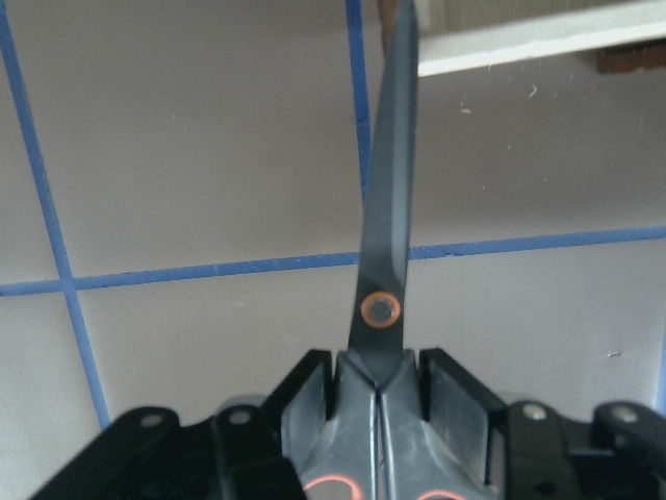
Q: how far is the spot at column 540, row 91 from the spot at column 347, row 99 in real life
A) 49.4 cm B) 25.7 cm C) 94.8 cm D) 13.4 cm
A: D) 13.4 cm
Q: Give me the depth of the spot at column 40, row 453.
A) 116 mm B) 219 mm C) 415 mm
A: C) 415 mm
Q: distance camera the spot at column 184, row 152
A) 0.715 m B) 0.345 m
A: B) 0.345 m
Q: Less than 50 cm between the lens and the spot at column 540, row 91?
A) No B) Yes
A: B) Yes
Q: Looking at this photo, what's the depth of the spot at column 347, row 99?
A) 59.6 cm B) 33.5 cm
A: B) 33.5 cm
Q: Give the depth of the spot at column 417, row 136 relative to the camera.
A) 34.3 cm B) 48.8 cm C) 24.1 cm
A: A) 34.3 cm
